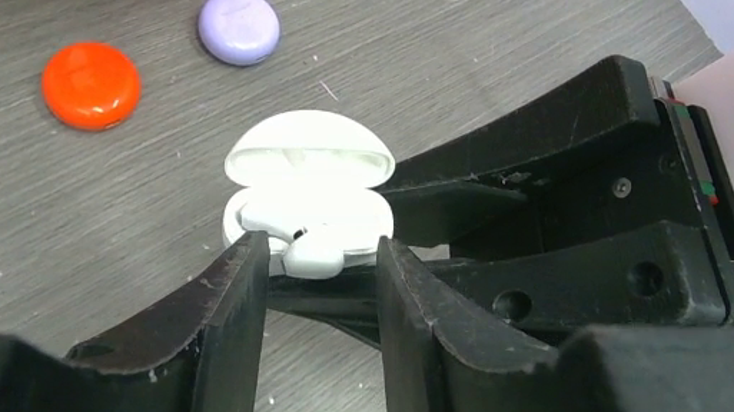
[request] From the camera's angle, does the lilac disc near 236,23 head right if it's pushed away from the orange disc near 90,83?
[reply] yes
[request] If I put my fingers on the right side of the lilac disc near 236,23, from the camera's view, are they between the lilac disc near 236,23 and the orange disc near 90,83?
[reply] no
